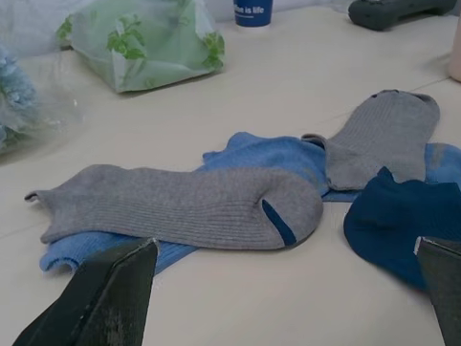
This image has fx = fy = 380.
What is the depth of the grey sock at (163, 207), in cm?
26.7
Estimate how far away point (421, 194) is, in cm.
25.8
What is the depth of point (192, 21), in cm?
44.7
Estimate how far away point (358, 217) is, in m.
0.251
